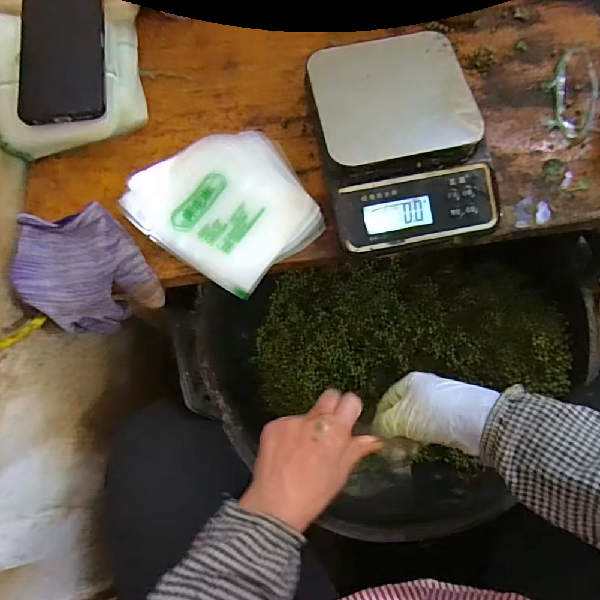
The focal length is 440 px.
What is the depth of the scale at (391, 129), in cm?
42.6
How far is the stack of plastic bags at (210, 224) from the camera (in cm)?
41.6
